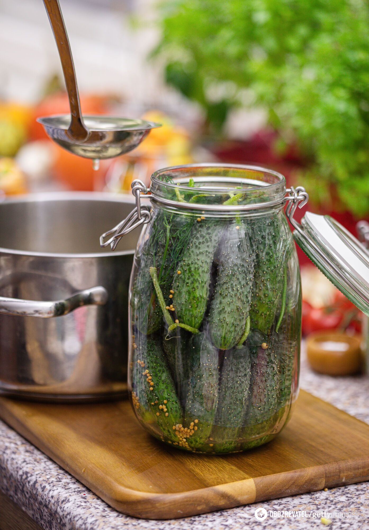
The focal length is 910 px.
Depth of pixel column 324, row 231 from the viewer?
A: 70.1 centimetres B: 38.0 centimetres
A
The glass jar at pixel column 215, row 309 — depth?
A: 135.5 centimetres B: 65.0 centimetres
B
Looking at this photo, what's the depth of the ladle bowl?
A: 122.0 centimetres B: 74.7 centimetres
B
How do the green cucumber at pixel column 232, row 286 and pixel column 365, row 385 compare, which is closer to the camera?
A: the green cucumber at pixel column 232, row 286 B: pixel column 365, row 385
A
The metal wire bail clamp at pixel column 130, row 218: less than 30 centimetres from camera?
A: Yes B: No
B
